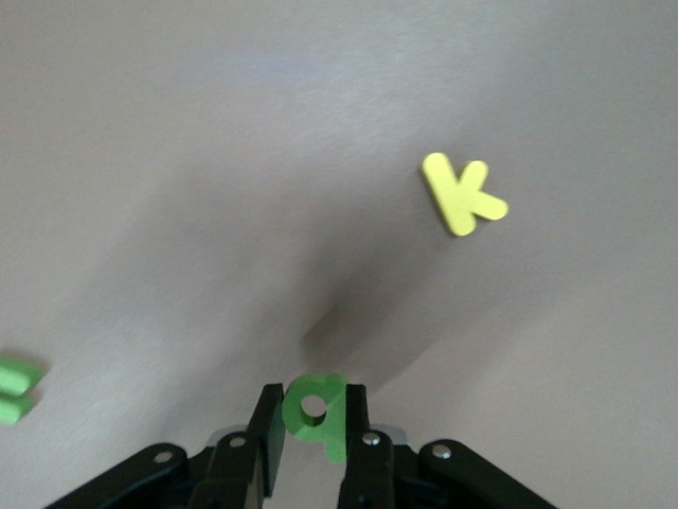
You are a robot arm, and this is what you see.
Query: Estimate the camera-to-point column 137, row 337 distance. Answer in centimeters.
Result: 17.1
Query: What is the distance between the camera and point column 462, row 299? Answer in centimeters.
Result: 16.9
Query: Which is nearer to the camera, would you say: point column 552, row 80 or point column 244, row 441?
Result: point column 244, row 441
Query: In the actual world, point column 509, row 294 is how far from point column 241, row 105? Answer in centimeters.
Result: 13.0
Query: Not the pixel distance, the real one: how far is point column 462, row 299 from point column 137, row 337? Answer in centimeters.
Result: 13.7
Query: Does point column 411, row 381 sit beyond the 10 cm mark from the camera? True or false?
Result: True.
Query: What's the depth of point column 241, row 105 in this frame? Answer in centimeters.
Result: 15.3
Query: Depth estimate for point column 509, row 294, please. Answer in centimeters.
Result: 16.9
